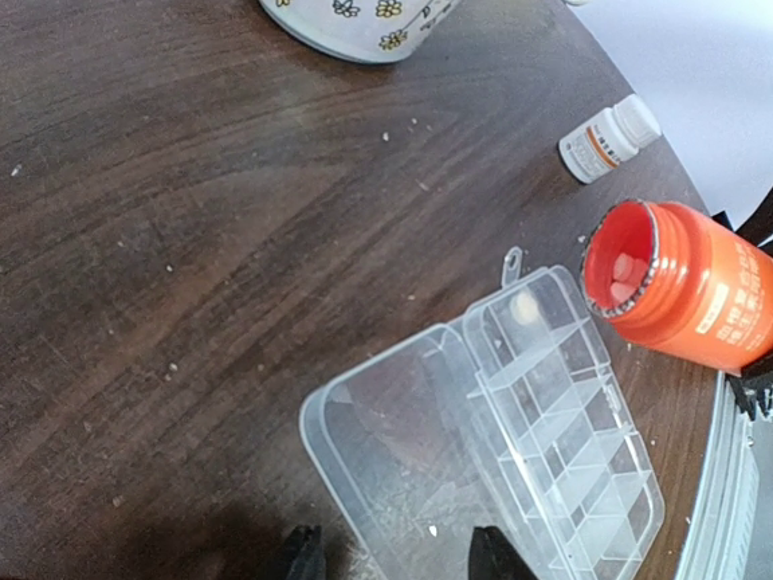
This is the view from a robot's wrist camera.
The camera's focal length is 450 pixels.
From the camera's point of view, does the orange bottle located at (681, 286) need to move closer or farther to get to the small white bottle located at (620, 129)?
farther
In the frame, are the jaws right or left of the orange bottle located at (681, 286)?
left
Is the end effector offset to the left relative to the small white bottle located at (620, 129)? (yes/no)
yes
